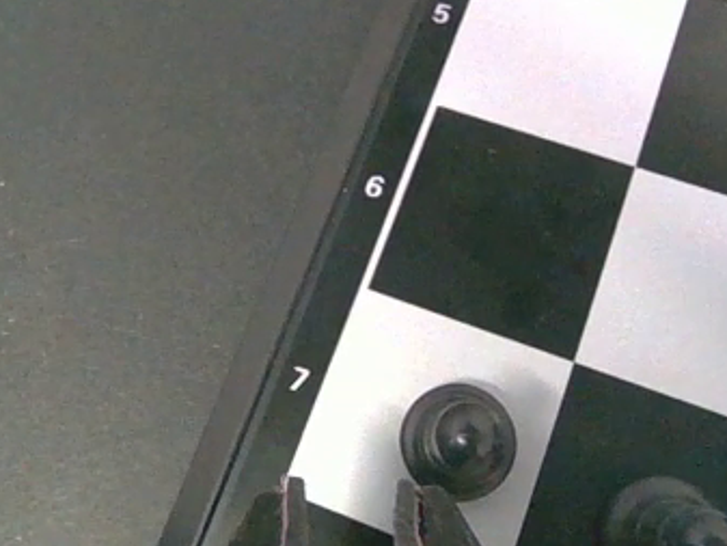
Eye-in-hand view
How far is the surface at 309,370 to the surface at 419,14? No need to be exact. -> 6 cm
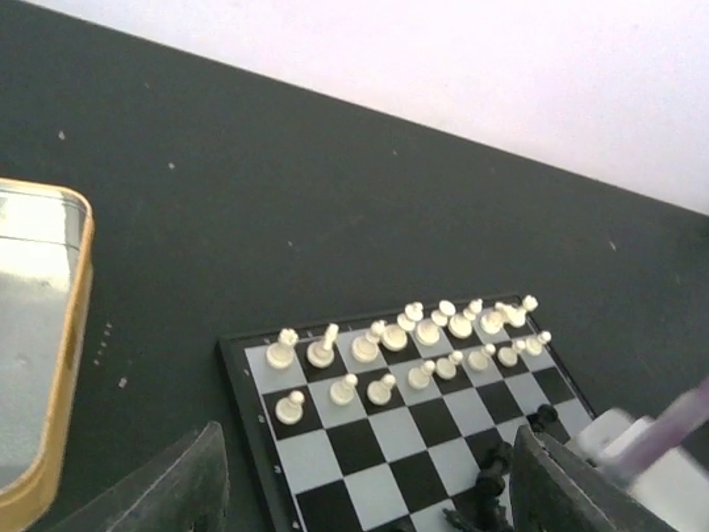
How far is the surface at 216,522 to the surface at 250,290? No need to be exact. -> 30 cm
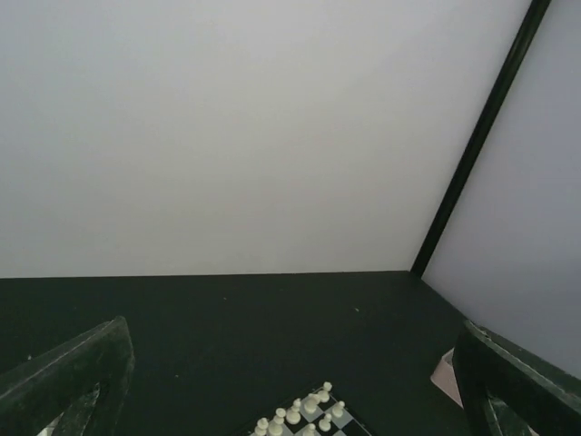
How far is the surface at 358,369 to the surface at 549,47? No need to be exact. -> 83 cm
